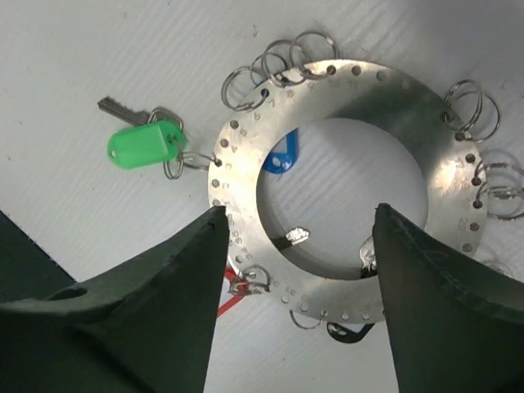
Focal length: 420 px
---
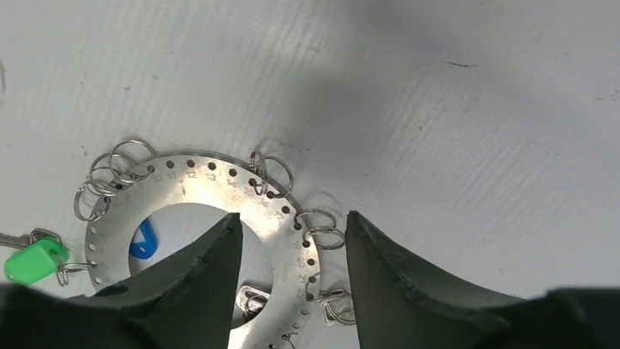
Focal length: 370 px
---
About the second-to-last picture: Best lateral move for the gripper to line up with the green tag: left.
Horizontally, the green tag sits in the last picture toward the left.
